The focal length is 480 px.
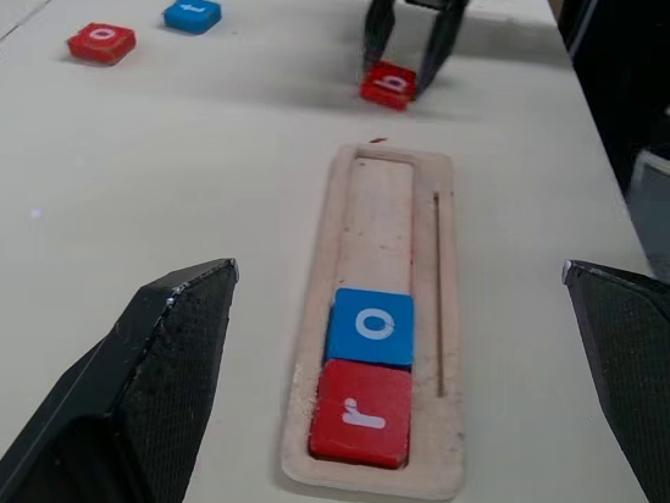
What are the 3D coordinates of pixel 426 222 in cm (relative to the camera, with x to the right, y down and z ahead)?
(4.3, -1.3, 22.3)

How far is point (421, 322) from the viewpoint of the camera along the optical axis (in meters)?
0.187

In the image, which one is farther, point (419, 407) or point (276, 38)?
point (276, 38)

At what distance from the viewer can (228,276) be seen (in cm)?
10.0

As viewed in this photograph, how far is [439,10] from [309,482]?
271 mm

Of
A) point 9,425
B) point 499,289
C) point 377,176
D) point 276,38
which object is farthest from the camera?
point 276,38

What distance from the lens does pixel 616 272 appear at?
0.282ft

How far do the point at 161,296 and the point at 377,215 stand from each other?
160mm

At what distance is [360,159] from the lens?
0.832 ft

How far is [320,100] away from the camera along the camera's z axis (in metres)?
0.292

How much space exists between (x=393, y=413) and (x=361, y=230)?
0.087 m

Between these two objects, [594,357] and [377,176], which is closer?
[594,357]

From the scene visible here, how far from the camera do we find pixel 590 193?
0.254m

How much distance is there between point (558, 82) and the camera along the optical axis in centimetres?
33.0

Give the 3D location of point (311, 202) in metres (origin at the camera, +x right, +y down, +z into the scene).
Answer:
(-0.011, -0.024, 0.234)

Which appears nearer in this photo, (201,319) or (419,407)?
(201,319)

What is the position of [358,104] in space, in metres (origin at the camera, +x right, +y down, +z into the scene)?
(0.014, -0.090, 0.292)

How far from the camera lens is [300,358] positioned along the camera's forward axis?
0.578 feet

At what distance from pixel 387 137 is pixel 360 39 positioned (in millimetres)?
116

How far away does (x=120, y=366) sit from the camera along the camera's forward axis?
6.3 centimetres

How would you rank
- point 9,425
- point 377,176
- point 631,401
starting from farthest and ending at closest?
point 377,176 → point 9,425 → point 631,401

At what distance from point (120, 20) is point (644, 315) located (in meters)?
0.379

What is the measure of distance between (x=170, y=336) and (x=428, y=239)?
0.160 metres
